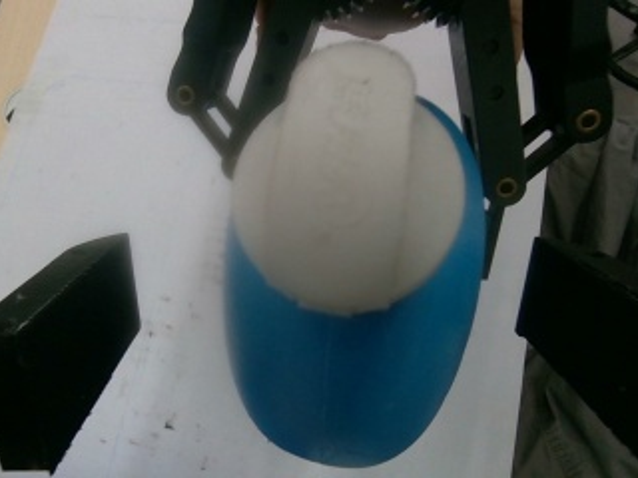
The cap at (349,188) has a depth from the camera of 5.0 centimeters.
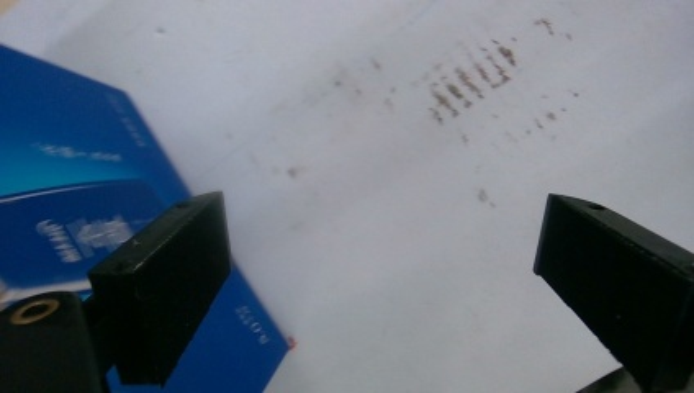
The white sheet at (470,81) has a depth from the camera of 26.1 centimeters.
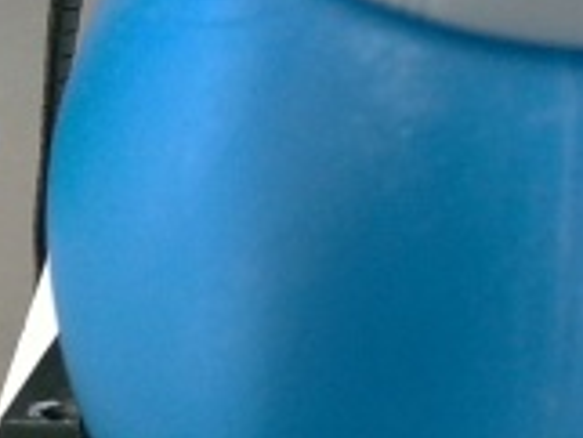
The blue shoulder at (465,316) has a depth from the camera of 4.9 centimeters.
